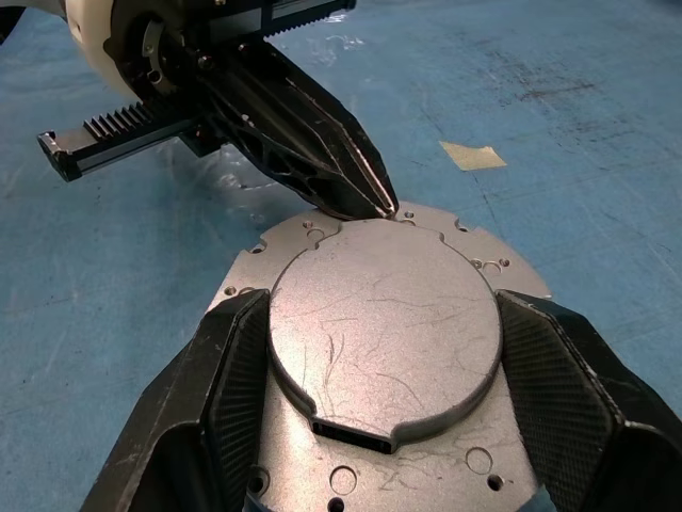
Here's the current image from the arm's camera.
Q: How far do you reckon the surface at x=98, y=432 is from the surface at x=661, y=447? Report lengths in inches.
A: 5.3 inches
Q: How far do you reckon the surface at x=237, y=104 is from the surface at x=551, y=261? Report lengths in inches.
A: 5.1 inches
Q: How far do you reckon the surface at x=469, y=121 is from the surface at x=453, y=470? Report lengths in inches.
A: 7.8 inches
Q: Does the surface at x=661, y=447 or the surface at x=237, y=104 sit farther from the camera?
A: The surface at x=237, y=104
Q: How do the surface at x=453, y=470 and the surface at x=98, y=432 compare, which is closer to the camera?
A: The surface at x=453, y=470
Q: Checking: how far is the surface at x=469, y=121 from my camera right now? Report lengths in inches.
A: 9.1 inches
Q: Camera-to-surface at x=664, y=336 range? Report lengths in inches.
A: 5.5 inches
